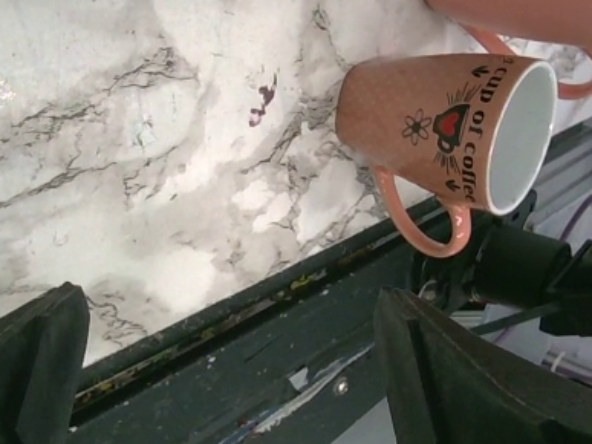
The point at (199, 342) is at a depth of 28.9 cm.
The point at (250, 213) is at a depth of 28.1 cm.
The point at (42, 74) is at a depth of 18.6 cm.
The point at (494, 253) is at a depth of 46.9 cm.
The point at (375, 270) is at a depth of 38.9 cm.
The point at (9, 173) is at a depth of 18.7 cm.
